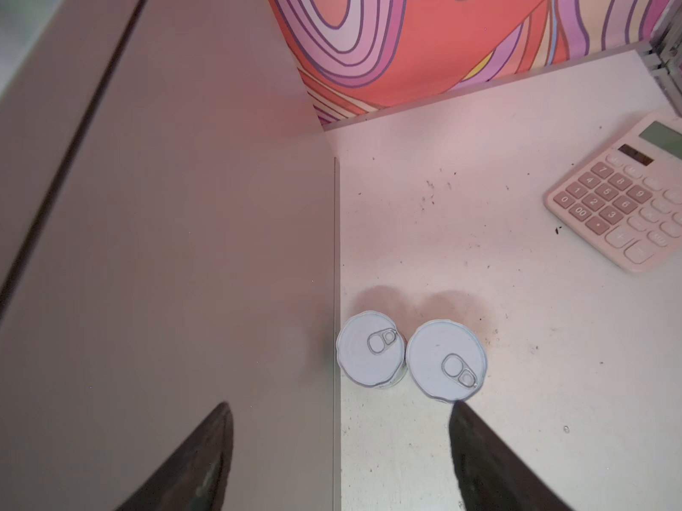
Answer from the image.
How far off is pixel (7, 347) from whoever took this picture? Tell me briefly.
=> 79 mm, roughly.
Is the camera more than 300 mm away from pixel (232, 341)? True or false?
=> false
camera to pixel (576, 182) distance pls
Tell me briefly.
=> It's about 354 mm away.
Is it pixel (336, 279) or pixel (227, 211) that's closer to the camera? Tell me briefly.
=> Pixel (227, 211) is closer.
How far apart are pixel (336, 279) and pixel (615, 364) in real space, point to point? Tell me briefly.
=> Around 313 mm.
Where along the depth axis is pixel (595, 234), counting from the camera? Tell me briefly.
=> Looks like 331 mm.
